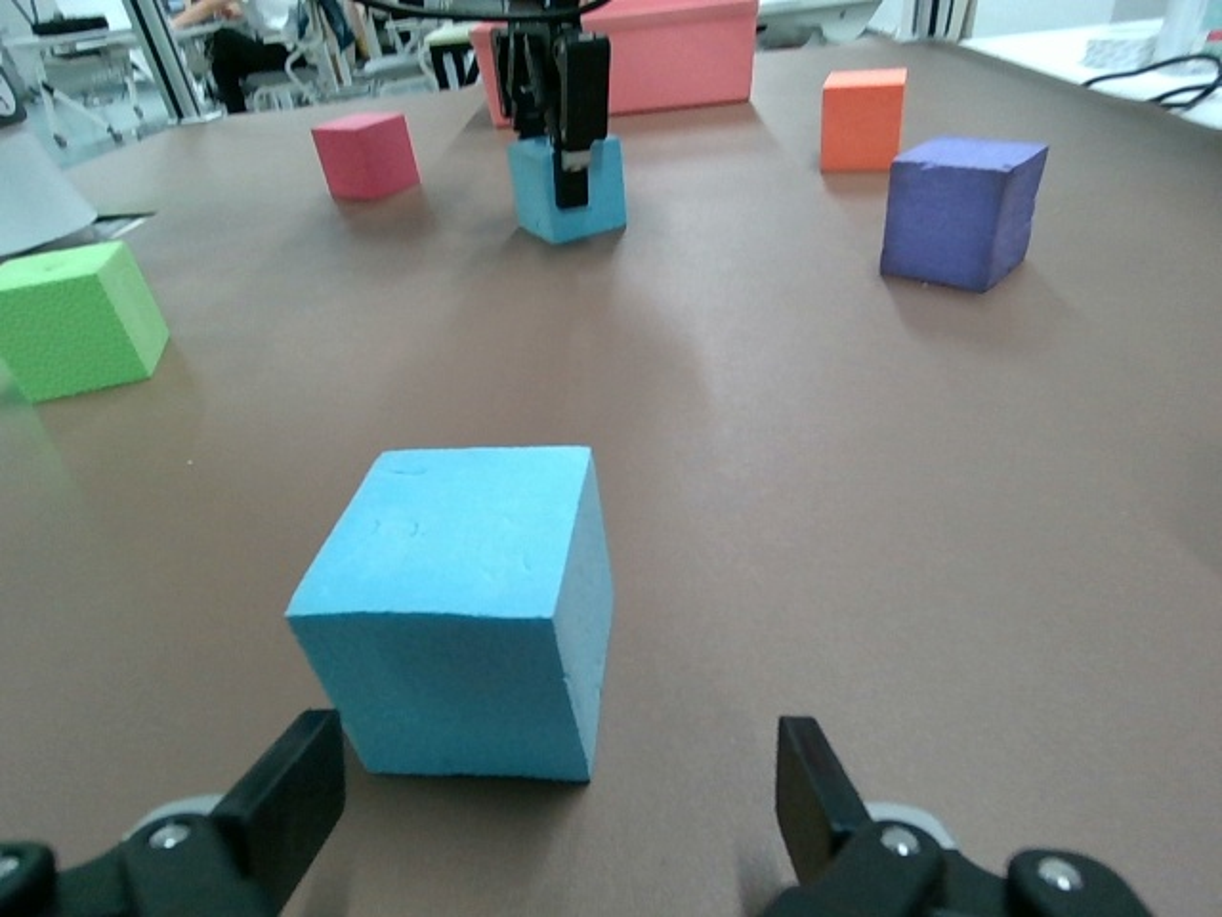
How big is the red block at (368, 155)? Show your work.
Actual span ≈ 8.4 cm
Endpoints: (322, 167), (411, 145)
Span in the image = √((411 − 322)² + (167 − 145)²) = 92 px
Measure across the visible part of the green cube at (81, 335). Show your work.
Actual span ≈ 7.8 cm
Endpoints: (65, 250), (93, 391)
Span in the image = √((93 − 65)² + (391 − 250)²) = 144 px
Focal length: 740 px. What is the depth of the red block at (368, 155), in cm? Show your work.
Depth = focal length × actual span / span in the image = 740 × 8.4 / 92 = 67.6 cm
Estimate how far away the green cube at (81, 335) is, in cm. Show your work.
Depth = focal length × actual span / span in the image = 740 × 7.8 / 144 = 40.1 cm
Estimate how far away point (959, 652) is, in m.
0.204
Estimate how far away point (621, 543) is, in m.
0.255
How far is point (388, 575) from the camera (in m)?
0.163
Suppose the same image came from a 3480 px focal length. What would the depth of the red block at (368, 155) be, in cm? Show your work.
Depth = focal length × actual span / span in the image = 3480 × 8.4 / 92 = 317.7 cm
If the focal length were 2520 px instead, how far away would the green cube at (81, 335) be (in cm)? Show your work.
Depth = focal length × actual span / span in the image = 2520 × 7.8 / 144 = 136.5 cm
